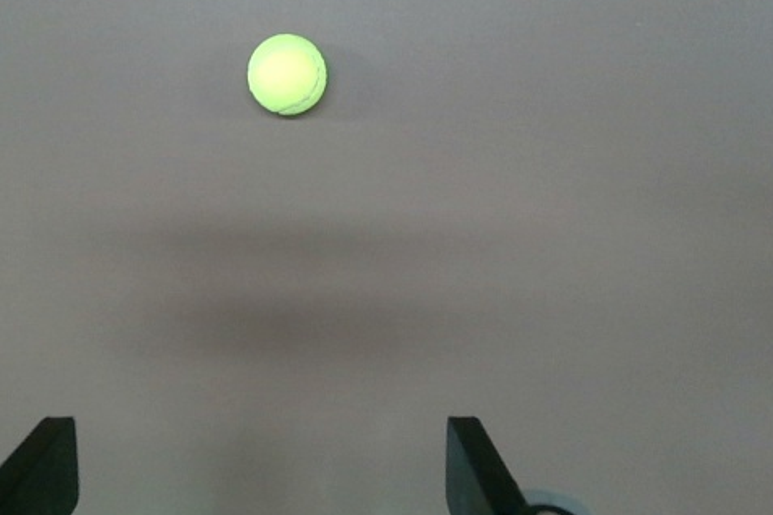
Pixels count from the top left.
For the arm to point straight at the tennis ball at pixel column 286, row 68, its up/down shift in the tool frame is 0.13 meters up.
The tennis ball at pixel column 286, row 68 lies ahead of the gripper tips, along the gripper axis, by 0.36 meters.
